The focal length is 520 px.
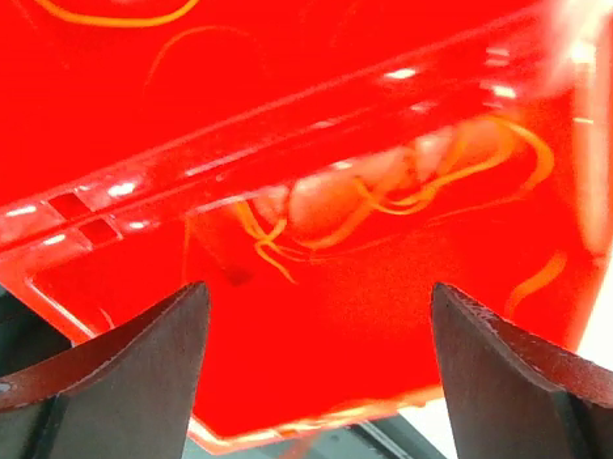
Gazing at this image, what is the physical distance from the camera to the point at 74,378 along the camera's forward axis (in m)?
0.08

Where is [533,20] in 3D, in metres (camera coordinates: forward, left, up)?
(0.090, -0.041, 0.037)

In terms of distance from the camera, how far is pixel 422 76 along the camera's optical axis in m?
0.10

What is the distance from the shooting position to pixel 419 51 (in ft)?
0.31

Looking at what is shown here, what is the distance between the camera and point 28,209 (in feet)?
0.38

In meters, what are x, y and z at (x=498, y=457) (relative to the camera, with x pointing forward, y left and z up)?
(0.091, -0.035, -0.041)

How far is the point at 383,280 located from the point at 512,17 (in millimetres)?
132

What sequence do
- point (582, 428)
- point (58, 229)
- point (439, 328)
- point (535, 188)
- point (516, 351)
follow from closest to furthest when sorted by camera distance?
point (582, 428)
point (516, 351)
point (58, 229)
point (439, 328)
point (535, 188)

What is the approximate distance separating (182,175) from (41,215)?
34mm

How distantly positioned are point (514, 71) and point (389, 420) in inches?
12.16

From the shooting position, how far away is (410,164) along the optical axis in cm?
19.5

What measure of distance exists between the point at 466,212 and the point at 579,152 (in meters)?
0.06

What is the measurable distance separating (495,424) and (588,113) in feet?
0.31

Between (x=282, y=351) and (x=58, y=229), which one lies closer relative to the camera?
(x=58, y=229)

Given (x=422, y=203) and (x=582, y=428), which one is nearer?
(x=582, y=428)

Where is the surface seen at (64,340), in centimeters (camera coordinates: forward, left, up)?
(20.8, 9.7, -4.5)

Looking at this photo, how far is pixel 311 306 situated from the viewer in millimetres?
212

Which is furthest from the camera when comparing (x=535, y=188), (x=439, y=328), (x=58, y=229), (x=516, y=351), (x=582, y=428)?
(x=535, y=188)

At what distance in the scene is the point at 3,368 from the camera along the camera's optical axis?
189mm

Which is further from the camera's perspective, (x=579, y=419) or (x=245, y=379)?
(x=245, y=379)

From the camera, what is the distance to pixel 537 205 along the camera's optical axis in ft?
0.65

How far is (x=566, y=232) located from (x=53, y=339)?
0.657 feet

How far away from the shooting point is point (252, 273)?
23.3cm
